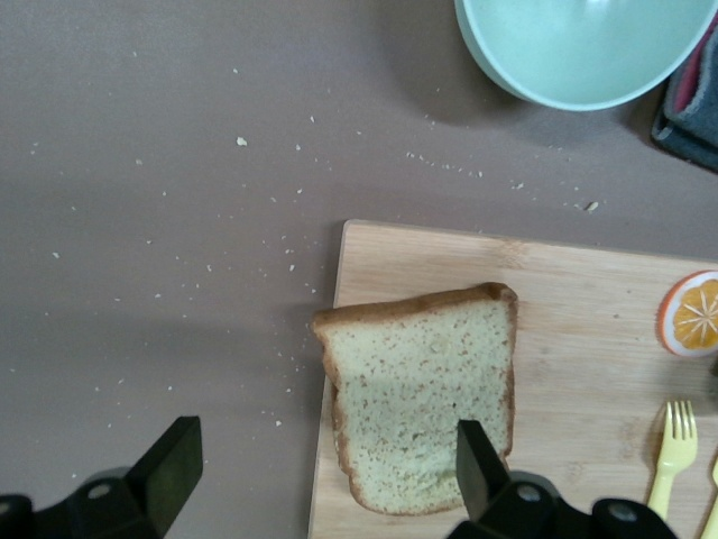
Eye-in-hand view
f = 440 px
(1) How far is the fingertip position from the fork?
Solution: ~25.8cm.
